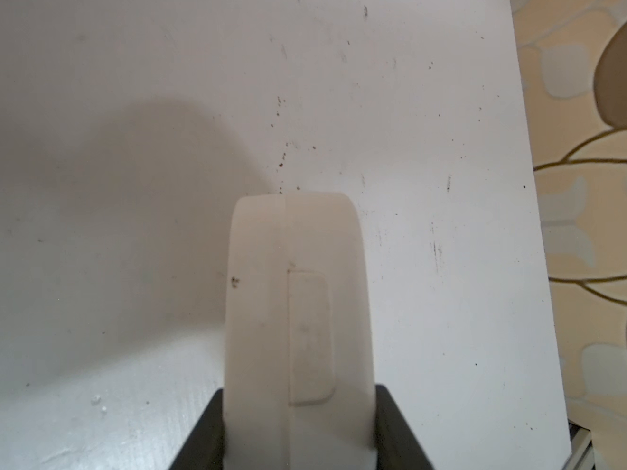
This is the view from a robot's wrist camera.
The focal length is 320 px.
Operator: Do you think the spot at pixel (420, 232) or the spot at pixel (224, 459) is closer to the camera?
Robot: spot at pixel (224, 459)
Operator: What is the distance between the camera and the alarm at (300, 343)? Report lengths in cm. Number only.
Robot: 8.1
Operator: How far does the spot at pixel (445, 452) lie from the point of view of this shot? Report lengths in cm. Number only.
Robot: 26.9
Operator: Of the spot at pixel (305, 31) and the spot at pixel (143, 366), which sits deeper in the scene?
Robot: spot at pixel (305, 31)
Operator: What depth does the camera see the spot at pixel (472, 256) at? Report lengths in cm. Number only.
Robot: 32.1
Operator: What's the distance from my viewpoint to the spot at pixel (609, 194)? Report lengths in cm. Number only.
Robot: 36.6
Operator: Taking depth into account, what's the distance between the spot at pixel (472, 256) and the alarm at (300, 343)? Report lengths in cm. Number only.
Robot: 28.6
